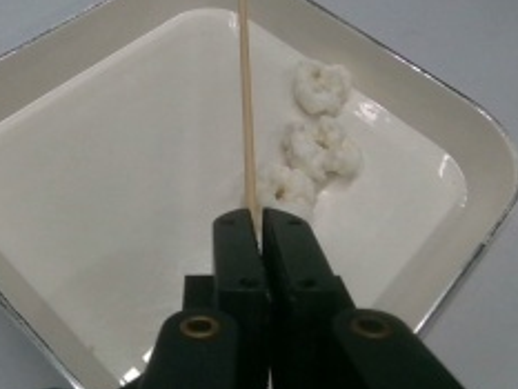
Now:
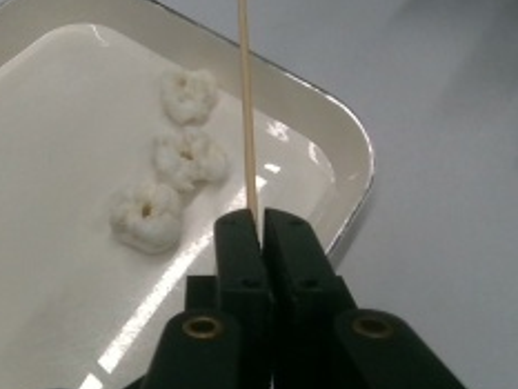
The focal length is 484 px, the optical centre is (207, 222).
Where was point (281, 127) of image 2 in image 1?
[413, 131]
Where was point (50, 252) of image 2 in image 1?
[175, 221]
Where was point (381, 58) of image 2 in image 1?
[517, 76]
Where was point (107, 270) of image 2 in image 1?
hidden
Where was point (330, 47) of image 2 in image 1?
[463, 59]
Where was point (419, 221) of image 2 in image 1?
out of view
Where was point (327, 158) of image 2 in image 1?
[462, 168]
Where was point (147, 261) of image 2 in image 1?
hidden
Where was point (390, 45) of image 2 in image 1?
out of view
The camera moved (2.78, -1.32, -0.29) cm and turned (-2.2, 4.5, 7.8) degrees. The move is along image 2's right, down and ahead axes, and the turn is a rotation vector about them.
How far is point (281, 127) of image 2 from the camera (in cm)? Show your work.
Match in image 1: (413, 131)
Lens distortion: small
With the camera's turn undone = (413, 131) rotated by (2.2, -4.5, -7.8) degrees = (356, 90)
Disparity in x = 356 − 281 = 75 px
Pixels from centre = 356 − 207 = 149 px
Depth = (focal length × move right − pixels from centre × move ahead) / disparity = (484 × 2.78 − 149 × (-0.29)) / 75 = (1345.52 − (-43.21)) / 75 = 1388.73 / 75 = 18.5 cm
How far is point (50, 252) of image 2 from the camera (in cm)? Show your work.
Match in image 1: (175, 221)
Lens distortion: small
With the camera's turn undone = (175, 221) rotated by (2.2, -4.5, -7.8) degrees = (136, 209)
Disparity in x = 136 − 50 = 86 px
Pixels from centre = 136 − 207 = -71 px
Depth = (focal length × move right − pixels from centre × move ahead) / disparity = (484 × 2.78 − (-71) × (-0.29)) / 86 = (1345.52 − 20.59) / 86 = 1324.93 / 86 = 15.4 cm
